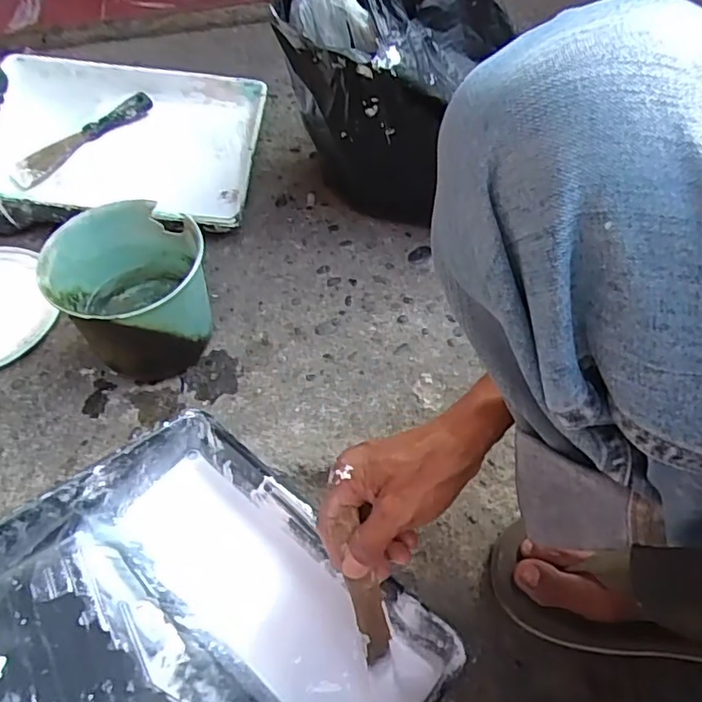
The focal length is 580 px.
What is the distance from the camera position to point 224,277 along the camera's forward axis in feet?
2.18

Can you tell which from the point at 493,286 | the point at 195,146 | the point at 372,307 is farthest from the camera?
the point at 195,146

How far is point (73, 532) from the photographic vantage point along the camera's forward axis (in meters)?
0.43

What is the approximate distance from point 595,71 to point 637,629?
40.5 centimetres

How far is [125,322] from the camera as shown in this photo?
19.03 inches

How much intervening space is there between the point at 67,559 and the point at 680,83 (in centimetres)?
44.6

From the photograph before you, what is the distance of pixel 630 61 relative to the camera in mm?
156

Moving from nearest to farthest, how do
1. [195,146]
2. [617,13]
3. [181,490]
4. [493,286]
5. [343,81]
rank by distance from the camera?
[617,13], [493,286], [181,490], [343,81], [195,146]

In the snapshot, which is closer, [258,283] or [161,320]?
[161,320]

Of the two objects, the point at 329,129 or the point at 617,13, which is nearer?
the point at 617,13

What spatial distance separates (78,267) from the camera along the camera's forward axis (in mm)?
559

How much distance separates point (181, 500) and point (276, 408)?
0.12m

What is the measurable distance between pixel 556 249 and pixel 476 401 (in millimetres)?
189

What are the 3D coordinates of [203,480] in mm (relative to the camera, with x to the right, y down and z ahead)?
(-124, 109, 491)

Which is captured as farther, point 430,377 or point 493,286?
point 430,377

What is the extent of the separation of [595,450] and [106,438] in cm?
45.5

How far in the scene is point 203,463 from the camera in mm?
495

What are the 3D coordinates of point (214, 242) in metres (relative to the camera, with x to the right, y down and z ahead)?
(-0.163, -0.130, 0.694)

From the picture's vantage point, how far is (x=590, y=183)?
6.32 inches

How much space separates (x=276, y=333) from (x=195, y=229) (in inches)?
5.59

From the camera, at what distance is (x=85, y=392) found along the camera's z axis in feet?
1.90

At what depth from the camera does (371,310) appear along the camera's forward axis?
63.3 centimetres

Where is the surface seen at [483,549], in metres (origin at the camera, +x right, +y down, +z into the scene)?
(0.110, 0.165, 0.482)
